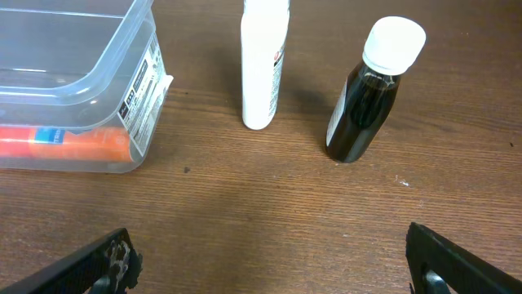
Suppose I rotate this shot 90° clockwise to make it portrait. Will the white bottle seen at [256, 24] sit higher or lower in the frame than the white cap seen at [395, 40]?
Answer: higher
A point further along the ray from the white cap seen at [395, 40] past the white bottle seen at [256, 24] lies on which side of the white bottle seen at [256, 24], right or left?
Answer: left
